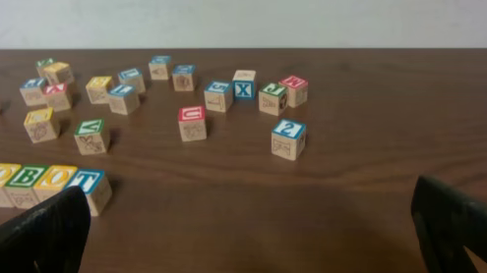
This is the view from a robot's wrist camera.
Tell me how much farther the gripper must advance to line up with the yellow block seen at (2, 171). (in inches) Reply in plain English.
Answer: Along where the gripper points, the separation between its tips and the yellow block seen at (2, 171) is 7.1 in.
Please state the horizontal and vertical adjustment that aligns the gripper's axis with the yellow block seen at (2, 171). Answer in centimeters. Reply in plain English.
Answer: In the gripper's frame, pointing the fingers straight at the yellow block seen at (2, 171) calls for a shift of 24.0 cm left and 12.8 cm down.
